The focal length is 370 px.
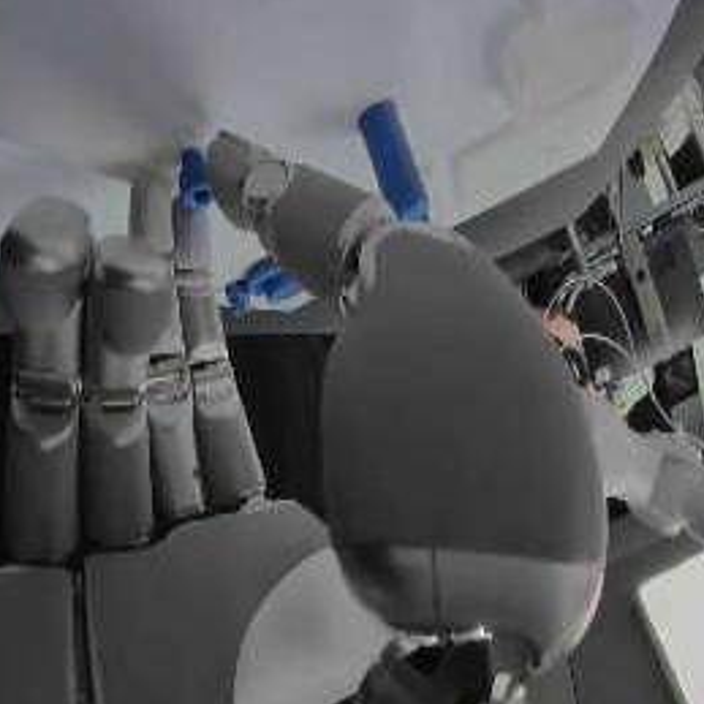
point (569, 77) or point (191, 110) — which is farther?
point (569, 77)

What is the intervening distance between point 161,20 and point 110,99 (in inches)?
1.03

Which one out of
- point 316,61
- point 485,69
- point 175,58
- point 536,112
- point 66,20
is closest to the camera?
point 66,20

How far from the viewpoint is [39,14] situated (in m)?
0.04

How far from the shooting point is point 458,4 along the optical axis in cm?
10.7

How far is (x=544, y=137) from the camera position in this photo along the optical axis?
23.5cm

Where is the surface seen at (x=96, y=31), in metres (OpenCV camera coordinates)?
(-0.059, -0.061, 0.058)

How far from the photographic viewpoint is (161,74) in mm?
80

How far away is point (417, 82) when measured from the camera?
0.14 metres

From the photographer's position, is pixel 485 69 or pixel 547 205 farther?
pixel 547 205

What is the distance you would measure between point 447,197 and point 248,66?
217mm

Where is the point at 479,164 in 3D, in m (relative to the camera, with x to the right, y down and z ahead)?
(0.093, -0.102, 0.239)

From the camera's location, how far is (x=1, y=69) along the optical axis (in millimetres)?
48

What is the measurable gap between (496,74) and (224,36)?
0.14 meters

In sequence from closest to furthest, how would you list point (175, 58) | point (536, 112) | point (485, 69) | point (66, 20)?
1. point (66, 20)
2. point (175, 58)
3. point (485, 69)
4. point (536, 112)

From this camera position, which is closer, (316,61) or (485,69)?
(316,61)

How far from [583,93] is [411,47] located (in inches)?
6.04

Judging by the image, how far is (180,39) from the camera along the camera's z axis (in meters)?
0.07

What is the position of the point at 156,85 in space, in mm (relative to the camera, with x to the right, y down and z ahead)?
(-54, -62, 82)

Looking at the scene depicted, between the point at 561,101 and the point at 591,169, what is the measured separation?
0.28 metres

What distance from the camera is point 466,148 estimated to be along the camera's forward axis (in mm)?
217

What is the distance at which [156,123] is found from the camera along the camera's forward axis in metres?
0.10
